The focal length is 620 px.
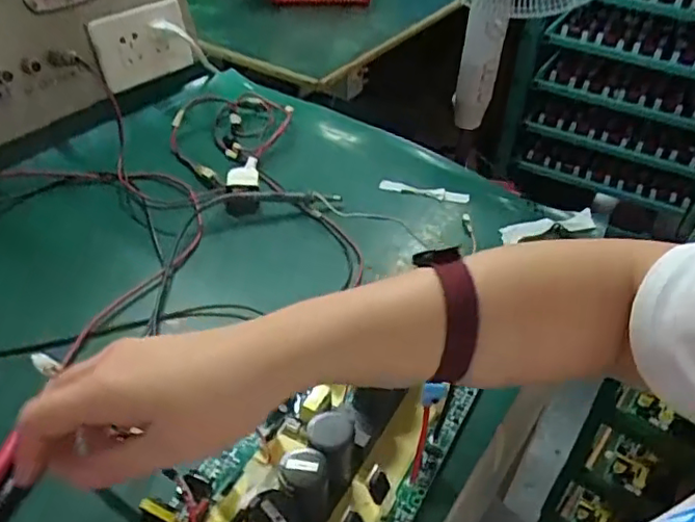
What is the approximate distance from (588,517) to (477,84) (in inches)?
27.89

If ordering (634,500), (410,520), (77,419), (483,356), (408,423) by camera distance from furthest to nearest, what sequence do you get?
(634,500) → (408,423) → (410,520) → (483,356) → (77,419)

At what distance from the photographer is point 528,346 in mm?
351

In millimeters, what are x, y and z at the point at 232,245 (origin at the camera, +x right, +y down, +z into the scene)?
(-107, -13, 592)

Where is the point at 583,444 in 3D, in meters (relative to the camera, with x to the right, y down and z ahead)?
(0.343, 0.266, 0.869)

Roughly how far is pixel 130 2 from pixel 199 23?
0.285 meters

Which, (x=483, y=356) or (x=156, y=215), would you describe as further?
(x=156, y=215)

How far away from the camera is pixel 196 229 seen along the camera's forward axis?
579mm

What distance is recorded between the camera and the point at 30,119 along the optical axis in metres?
0.640

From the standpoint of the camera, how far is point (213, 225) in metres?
0.594

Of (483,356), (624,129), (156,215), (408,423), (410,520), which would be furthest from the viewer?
(624,129)

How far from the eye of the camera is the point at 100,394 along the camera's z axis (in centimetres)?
29.4

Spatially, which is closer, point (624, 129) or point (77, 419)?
point (77, 419)

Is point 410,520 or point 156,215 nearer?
point 410,520

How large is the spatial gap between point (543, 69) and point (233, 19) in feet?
2.696

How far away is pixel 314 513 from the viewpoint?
367 mm

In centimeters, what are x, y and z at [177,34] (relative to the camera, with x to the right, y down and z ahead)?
(-18.4, -24.5, 70.9)

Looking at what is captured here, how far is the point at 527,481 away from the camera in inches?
47.30

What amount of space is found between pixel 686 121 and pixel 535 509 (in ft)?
2.944

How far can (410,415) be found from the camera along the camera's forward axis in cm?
43.8

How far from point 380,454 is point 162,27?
0.521m

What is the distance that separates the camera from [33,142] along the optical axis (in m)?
0.655

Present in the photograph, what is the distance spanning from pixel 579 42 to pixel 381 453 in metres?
1.254
